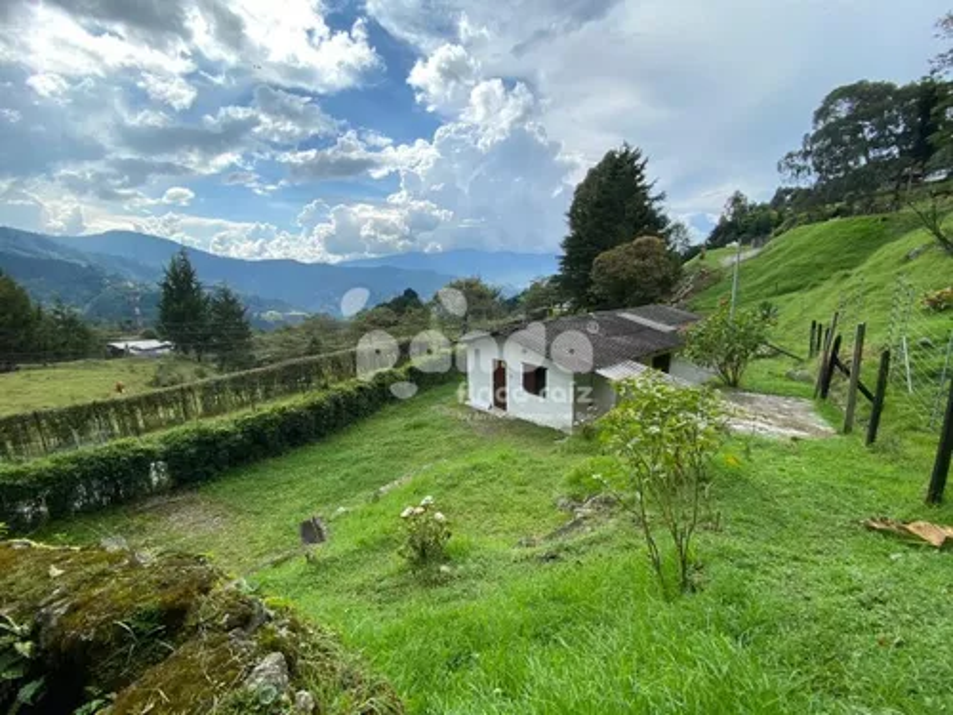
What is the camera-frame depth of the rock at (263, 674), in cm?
130.1
